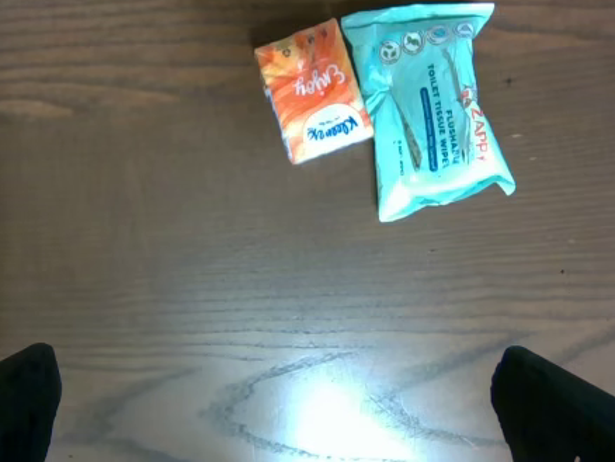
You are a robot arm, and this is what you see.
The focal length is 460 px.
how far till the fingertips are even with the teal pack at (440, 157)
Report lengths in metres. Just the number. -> 0.174
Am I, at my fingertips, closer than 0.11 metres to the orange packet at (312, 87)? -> no
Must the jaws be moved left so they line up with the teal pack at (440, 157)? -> no
